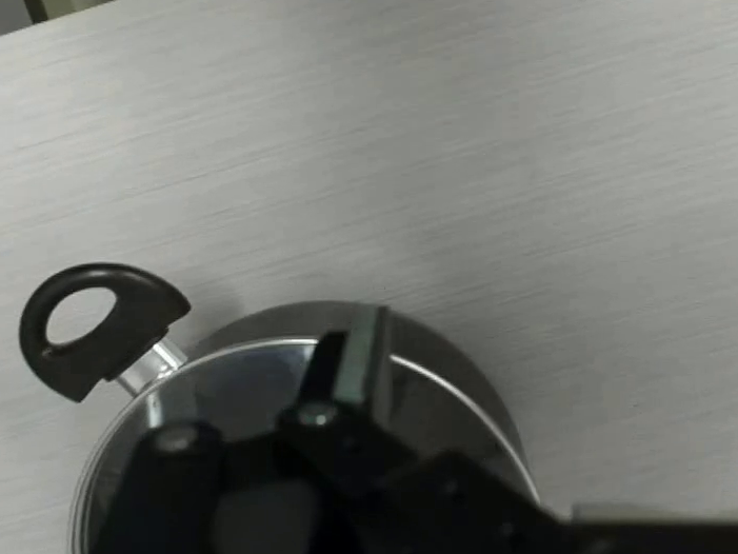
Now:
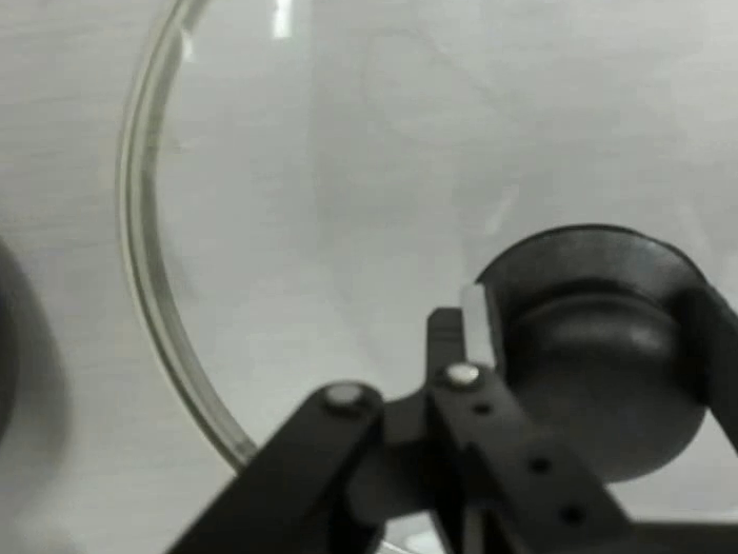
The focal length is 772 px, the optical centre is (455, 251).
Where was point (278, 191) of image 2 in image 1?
[719, 301]
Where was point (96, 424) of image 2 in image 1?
hidden
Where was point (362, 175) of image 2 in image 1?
out of view
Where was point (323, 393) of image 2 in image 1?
on the gripper
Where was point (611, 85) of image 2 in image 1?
out of view
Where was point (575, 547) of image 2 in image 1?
on the gripper
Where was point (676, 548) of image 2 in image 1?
on the gripper
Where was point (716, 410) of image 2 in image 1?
on the gripper
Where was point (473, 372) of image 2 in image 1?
on the gripper
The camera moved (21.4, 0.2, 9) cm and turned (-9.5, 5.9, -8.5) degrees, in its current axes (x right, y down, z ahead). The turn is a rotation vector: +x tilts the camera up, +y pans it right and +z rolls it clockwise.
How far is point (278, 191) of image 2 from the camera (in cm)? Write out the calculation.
Same point in image 1: (719, 301)
Lens distortion: small
Without the rotation = (719, 301) rotated by (9.5, -5.9, 8.5) degrees = (632, 205)
Shift in x = 632 − 278 = 354 px
Pixels from centre = 632 − 455 = 177 px
Depth = (focal length × move right − pixels from centre × move ahead) / shift = (772 × 21.4 − 177 × 9) / 354 = (16520.8 − 1593) / 354 = 14927.8 / 354 = 42.2 cm
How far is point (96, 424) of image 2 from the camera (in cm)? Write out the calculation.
Same point in image 1: hidden, so can't triangulate
Depth ≈ 47.3 cm
